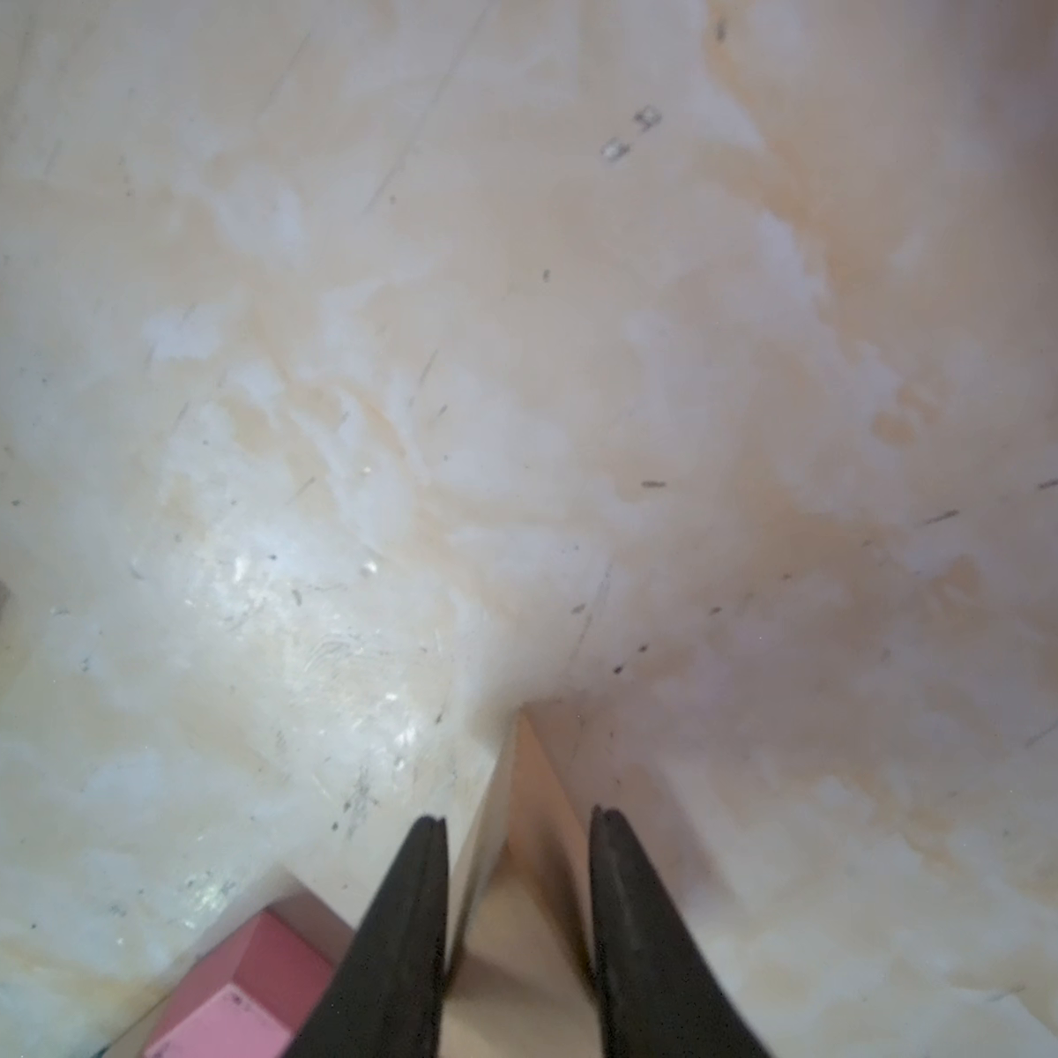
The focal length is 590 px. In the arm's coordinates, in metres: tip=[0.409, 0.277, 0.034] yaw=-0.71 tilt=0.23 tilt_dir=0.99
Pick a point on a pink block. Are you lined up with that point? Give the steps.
Pink block: at (246, 997)
Going straight down, the gripper lands at: (519, 847)
Offset right in the image ≈ -0.052 m
Offset up in the image ≈ -0.038 m
Image right, in the arm's axes = (cos(yaw), sin(yaw)) = (cos(-0.71), sin(-0.71)) = (0.758, -0.652)
Image up, in the arm's axes = (-sin(yaw), cos(yaw)) = (0.652, 0.758)
Move = offset right * image right + offset up * image up = -0.052 * (0.758, -0.652) + (-0.038) * (0.652, 0.758) = (-0.064, 0.005) m
New position = tip + move = (0.409, 0.277) + (-0.064, 0.005) = (0.345, 0.282) m
Length of the move = sqrt((-0.064)^2 + 0.005^2) = 0.064 m
Lined up (within 0.02 m)? 0.064 >= 0.02, so no
